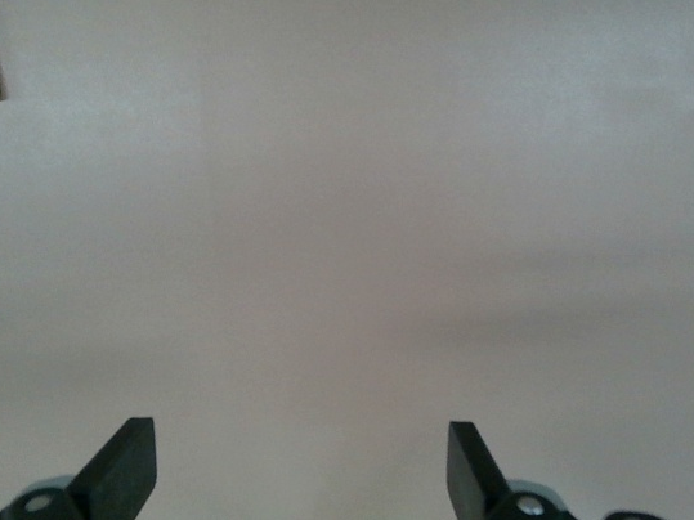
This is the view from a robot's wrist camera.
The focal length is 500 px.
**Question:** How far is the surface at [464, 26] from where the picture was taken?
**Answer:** 0.549 m

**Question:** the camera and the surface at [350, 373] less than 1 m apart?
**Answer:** yes

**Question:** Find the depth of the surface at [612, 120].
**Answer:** 0.577 m

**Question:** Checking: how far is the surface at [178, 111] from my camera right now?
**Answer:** 0.554 m

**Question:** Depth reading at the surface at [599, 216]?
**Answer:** 0.599 m

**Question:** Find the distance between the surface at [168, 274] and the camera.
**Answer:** 0.591 m

